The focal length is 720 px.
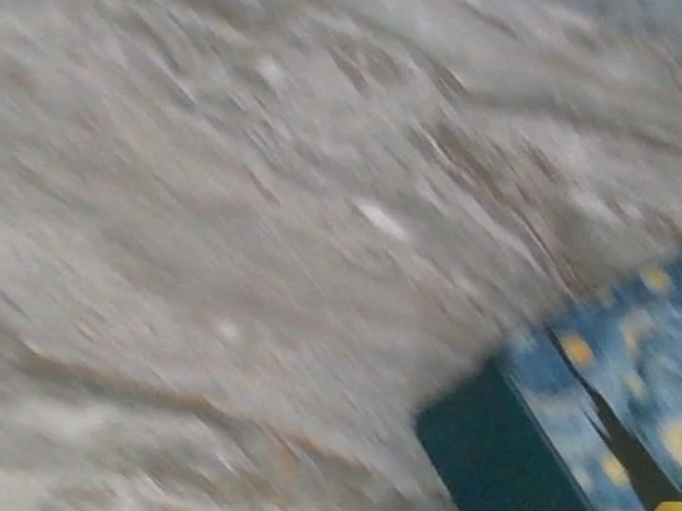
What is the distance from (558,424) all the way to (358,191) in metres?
0.17

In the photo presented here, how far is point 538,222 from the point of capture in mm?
441

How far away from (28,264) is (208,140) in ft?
0.39

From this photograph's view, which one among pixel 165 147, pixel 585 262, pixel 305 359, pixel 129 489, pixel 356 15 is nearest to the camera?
pixel 129 489

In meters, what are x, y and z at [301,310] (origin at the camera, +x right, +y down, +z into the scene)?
(-0.019, 0.026, 0.343)

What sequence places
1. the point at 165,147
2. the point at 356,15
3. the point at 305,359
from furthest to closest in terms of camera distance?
the point at 356,15
the point at 165,147
the point at 305,359

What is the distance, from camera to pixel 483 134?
1.518ft

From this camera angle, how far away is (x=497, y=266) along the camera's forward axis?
1.340ft

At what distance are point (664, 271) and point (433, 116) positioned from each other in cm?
17.4

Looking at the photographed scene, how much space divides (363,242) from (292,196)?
0.04 metres

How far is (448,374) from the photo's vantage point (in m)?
0.36

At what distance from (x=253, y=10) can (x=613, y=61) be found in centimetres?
28.9

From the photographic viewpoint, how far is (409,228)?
0.40 meters

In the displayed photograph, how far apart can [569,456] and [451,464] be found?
6.4 cm

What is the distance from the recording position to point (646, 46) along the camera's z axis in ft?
1.97

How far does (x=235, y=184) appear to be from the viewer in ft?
1.20

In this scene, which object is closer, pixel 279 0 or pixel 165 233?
pixel 165 233

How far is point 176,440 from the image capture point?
0.941 feet

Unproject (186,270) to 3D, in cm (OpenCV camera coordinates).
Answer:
(-7.2, 0.7, 33.0)

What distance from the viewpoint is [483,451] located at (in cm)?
29.6

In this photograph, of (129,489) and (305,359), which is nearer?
(129,489)

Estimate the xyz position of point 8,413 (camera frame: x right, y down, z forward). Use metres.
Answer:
(-0.129, 0.061, 0.266)
